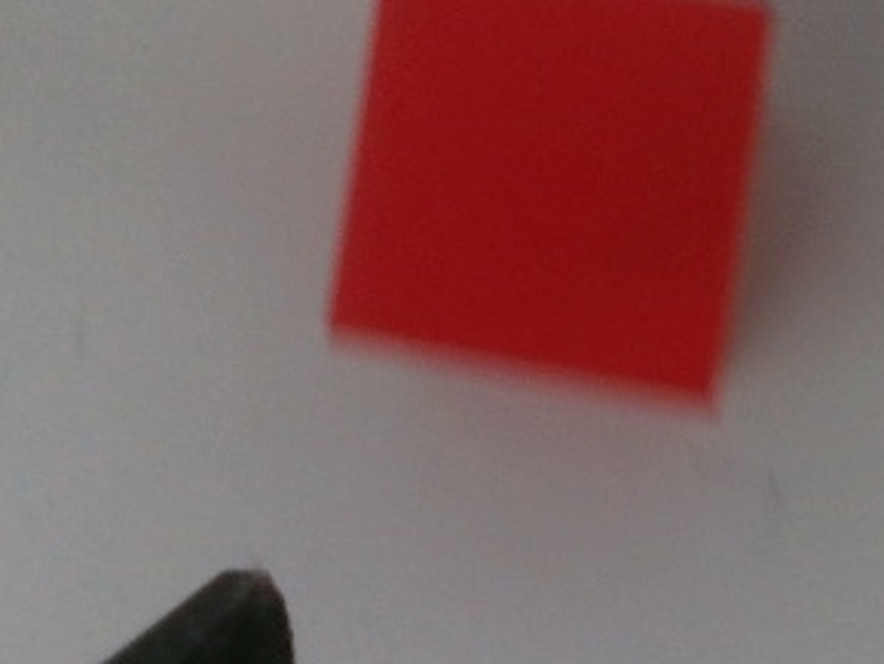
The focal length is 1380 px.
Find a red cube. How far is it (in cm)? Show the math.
Position in the image: (558, 126)
Edges: (360, 136), (743, 200)
Apparent size = √((743 - 360)² + (200 - 136)²) = 388 px
Real size ≈ 4.9 cm
Distance from the camera = focal length × real size / apparent size = 1380 × 4.9 / 388 = 17.4 cm
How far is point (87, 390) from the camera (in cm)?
22.7
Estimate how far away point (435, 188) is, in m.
0.17
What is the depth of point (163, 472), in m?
0.23
